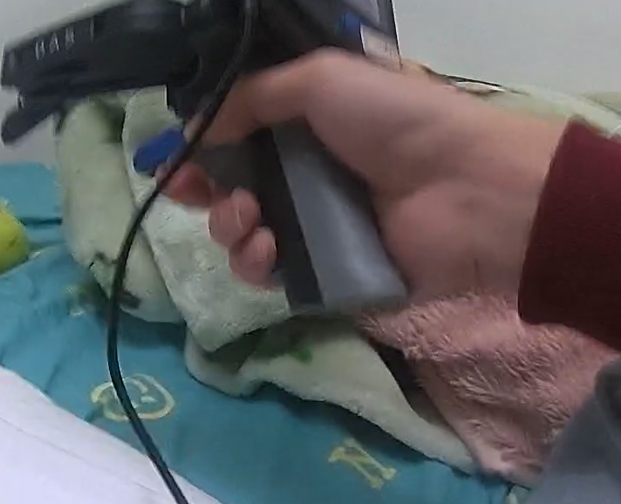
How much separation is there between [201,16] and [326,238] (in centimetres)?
10.0

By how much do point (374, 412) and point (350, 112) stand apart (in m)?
0.273

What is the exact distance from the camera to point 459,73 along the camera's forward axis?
92.7 cm

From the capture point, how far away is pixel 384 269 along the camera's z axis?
0.212 m

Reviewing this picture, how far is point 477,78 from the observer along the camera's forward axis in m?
0.911

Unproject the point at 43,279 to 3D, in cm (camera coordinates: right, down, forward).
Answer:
(-28.2, 2.0, 65.1)

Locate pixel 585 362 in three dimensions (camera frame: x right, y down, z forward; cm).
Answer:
(17.2, 6.4, 37.8)

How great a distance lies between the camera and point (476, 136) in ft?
0.651

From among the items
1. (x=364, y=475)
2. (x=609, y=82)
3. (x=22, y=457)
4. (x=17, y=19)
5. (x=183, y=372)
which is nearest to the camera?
(x=22, y=457)

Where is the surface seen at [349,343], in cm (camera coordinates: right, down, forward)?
(2.8, 6.5, 46.4)

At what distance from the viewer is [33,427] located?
35.0cm

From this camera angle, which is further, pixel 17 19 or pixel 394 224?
pixel 17 19

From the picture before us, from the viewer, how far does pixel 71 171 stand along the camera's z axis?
1.968 feet

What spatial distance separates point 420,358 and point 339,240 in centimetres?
25.3

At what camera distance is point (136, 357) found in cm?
51.0

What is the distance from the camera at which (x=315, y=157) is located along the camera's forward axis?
22.1 centimetres

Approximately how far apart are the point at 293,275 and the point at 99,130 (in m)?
0.435

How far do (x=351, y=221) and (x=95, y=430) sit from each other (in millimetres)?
236

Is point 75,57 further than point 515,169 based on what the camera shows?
Yes

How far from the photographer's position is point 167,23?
24.1 centimetres

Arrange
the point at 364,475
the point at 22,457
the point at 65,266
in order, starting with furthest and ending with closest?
the point at 65,266, the point at 364,475, the point at 22,457

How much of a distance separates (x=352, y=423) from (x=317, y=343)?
0.209 ft

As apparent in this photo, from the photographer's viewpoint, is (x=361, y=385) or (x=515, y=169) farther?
(x=361, y=385)
